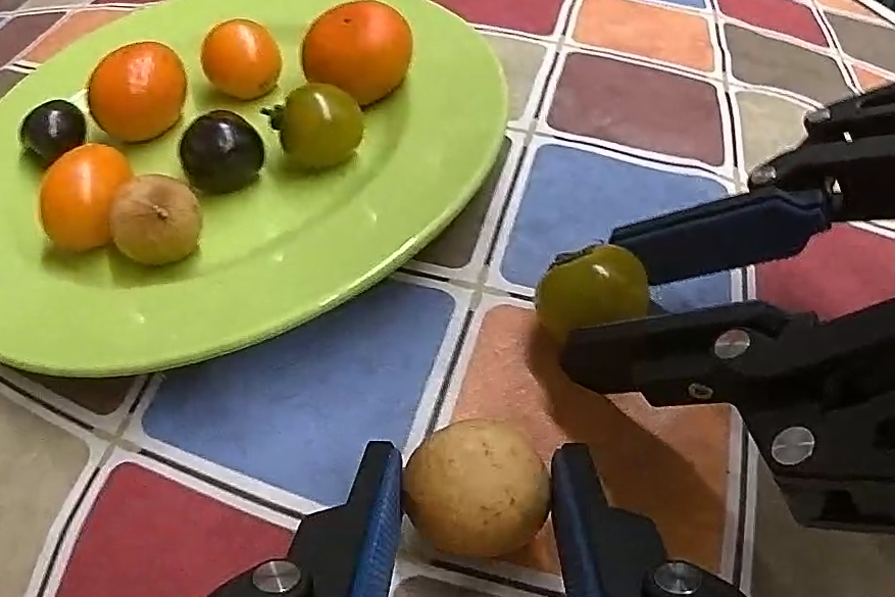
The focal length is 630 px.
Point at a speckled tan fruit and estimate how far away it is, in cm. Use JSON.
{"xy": [474, 485], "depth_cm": 11.1}
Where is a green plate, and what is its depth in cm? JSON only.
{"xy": [287, 246], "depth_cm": 16.6}
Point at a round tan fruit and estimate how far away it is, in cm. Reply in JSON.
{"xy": [156, 218], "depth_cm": 15.4}
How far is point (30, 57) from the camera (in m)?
0.275
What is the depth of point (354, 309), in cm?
16.8
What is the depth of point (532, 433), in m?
0.147
